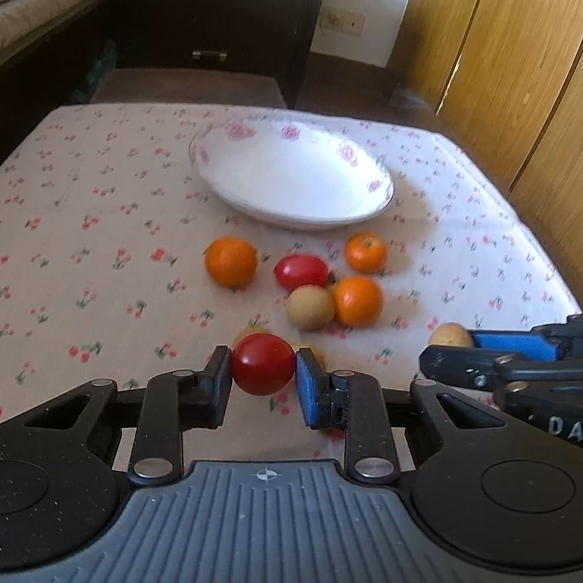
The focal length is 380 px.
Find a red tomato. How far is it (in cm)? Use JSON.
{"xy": [262, 365], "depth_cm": 14.1}
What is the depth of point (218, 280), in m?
0.25
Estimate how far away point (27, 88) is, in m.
0.41
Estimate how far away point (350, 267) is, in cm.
29.0
